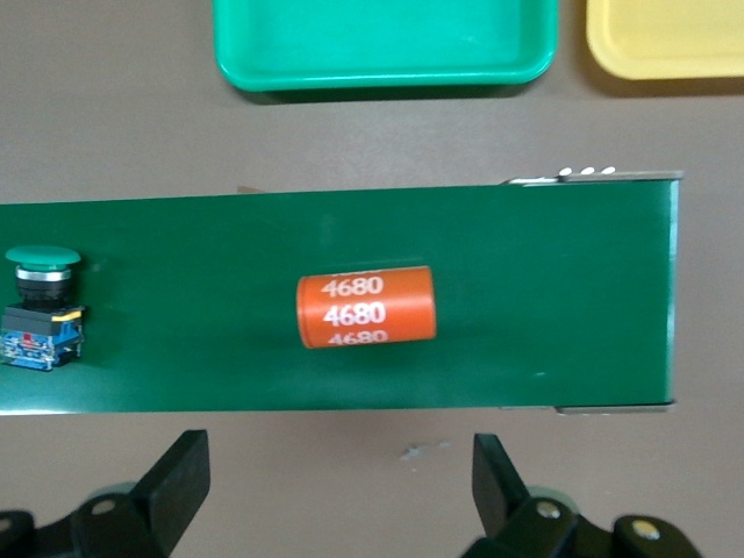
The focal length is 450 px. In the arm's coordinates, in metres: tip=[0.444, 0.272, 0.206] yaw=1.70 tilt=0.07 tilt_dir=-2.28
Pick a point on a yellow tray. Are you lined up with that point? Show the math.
Yellow tray: pixel (642, 40)
Where the gripper would land: (367, 356)
Offset right in the image ≈ 0.212 m
Offset up in the image ≈ 0.230 m
Image right, in the arm's axes = (cos(yaw), sin(yaw)) = (cos(1.70), sin(1.70)) = (-0.129, 0.992)
Image up, in the arm's axes = (-sin(yaw), cos(yaw)) = (-0.992, -0.129)
Move = offset right * image right + offset up * image up = 0.212 * (-0.129, 0.992) + 0.230 * (-0.992, -0.129) = (-0.256, 0.181) m
Goal = tip + move = (0.444, 0.272) + (-0.256, 0.181) = (0.188, 0.453) m
Distance to move = sqrt((-0.256)^2 + 0.181^2) = 0.314 m
Lined up (within 0.02 m)? 0.314 >= 0.02, so no
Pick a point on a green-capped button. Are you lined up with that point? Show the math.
Green-capped button: pixel (35, 258)
Where the gripper would land: (367, 356)
Offset right in the image ≈ -0.215 m
Offset up in the image ≈ 0.070 m
Image right, in the arm's axes = (cos(yaw), sin(yaw)) = (cos(1.70), sin(1.70)) = (-0.129, 0.992)
Image up, in the arm's axes = (-sin(yaw), cos(yaw)) = (-0.992, -0.129)
Move = offset right * image right + offset up * image up = -0.215 * (-0.129, 0.992) + 0.070 * (-0.992, -0.129) = (-0.042, -0.222) m
Goal = tip + move = (0.444, 0.272) + (-0.042, -0.222) = (0.402, 0.050) m
Distance to move = sqrt((-0.042)^2 + (-0.222)^2) = 0.226 m
Lined up (within 0.02 m)? 0.226 >= 0.02, so no
